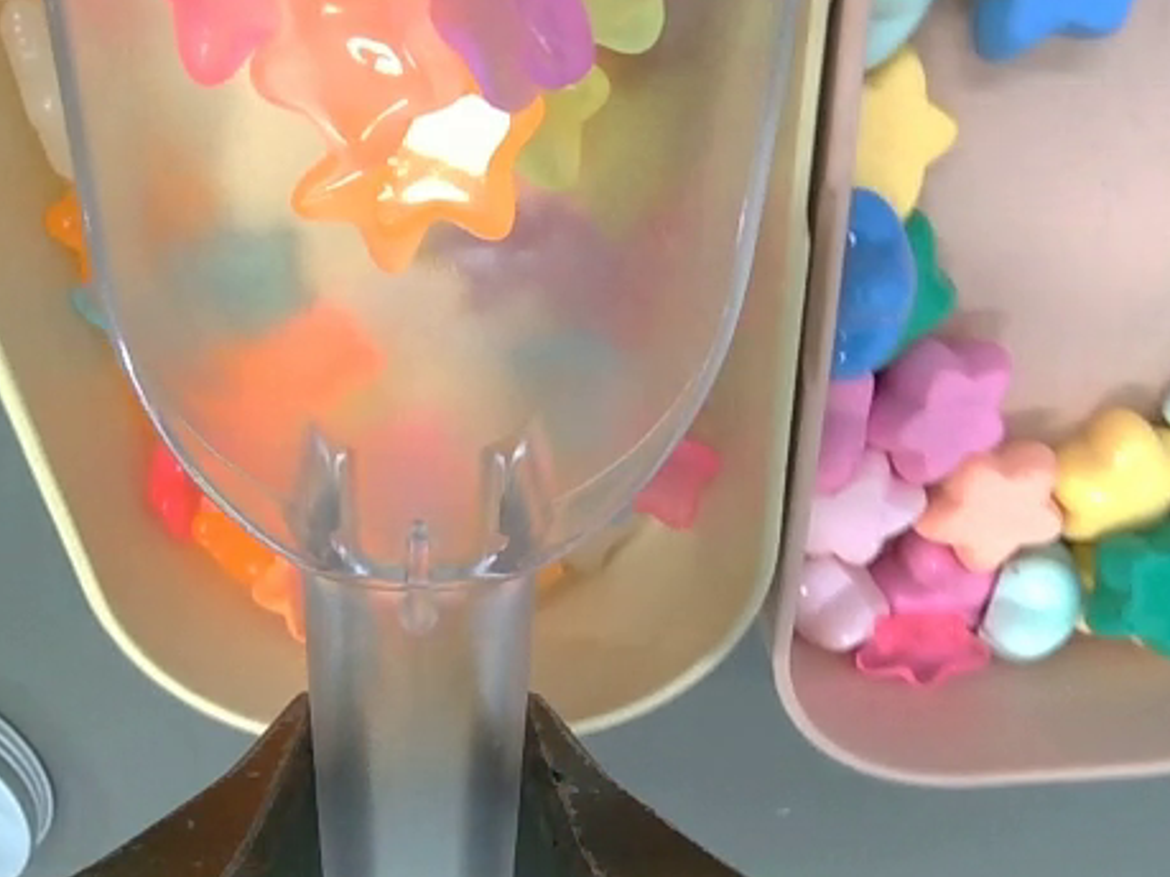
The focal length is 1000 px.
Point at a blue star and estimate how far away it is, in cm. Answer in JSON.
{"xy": [1028, 1], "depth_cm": 11.8}
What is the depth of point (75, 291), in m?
0.14
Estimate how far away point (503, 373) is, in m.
0.10
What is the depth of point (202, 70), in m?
0.09
